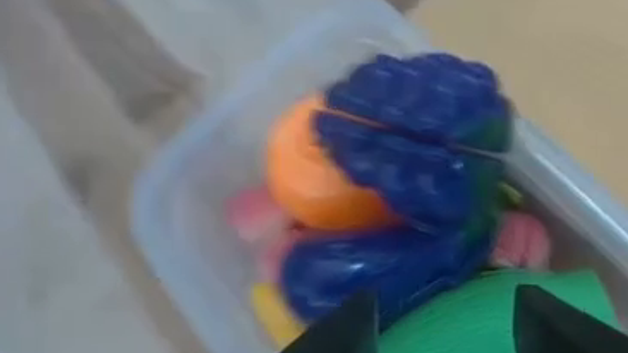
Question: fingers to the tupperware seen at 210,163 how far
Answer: The Euclidean distance from the gripper fingertips to the tupperware seen at 210,163 is 0.127 meters.

